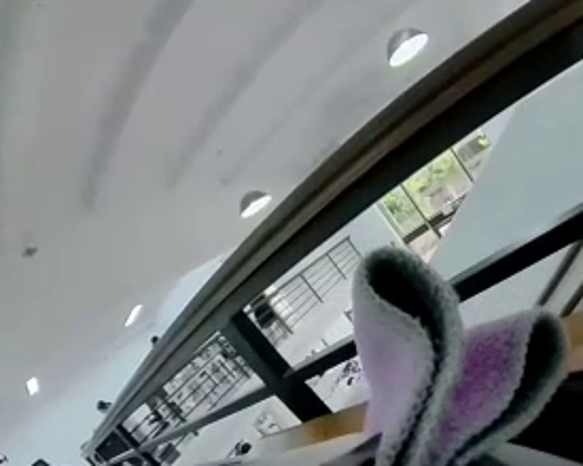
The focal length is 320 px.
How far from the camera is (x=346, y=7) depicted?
4069 mm

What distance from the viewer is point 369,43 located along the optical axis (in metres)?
4.777

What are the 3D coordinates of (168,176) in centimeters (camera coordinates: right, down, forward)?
(-209.9, -95.4, 577.5)

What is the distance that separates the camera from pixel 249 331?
2.259ft

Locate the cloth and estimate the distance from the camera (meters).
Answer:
(418,445), 0.068 meters

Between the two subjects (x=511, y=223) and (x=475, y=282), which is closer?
(x=475, y=282)

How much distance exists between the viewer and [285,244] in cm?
50.5

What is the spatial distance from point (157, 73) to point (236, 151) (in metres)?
2.188

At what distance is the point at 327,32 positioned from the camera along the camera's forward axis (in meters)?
4.416

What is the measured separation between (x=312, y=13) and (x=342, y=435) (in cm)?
484.1

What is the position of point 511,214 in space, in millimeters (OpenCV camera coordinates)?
(1271, -146, 1599)

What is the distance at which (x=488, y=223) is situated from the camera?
1.702 m

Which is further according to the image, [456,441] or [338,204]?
[338,204]

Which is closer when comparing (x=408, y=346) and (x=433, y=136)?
(x=408, y=346)

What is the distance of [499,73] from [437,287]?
1.087 feet

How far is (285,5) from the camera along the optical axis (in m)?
3.818

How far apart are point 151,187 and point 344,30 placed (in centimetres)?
386.4

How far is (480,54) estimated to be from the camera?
29.0 cm
